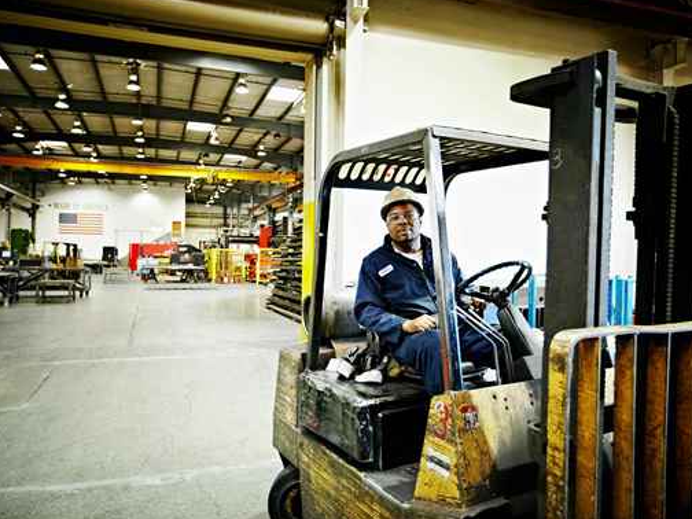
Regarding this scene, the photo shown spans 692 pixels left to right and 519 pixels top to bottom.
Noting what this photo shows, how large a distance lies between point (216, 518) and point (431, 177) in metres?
2.37

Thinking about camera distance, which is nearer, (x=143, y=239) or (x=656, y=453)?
(x=656, y=453)

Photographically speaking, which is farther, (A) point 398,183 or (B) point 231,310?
(B) point 231,310

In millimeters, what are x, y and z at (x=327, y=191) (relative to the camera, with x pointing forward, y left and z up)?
(2874, 97, 361)

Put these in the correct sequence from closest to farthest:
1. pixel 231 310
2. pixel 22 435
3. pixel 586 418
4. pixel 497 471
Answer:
pixel 586 418 < pixel 497 471 < pixel 22 435 < pixel 231 310

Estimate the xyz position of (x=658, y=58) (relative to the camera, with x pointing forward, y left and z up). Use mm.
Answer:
(9046, -5325, 3430)

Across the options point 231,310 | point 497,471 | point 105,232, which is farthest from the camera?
point 105,232

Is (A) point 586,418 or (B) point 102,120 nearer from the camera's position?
(A) point 586,418

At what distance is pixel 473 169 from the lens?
3.07 m

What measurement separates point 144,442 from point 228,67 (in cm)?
883

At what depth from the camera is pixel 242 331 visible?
10156 mm

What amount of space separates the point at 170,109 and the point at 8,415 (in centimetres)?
1432

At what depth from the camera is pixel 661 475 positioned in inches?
67.1

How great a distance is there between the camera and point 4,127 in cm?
2142

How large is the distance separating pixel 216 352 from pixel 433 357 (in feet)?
20.6

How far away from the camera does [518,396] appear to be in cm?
199

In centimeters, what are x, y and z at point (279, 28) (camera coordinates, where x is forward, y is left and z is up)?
(753, 92, 321)

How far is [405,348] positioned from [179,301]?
563 inches

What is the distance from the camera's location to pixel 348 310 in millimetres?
3238

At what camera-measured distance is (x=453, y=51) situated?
816cm

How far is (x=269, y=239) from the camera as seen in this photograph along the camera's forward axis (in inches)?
952

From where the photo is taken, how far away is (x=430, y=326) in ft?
8.03

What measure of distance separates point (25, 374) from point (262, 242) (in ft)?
57.9
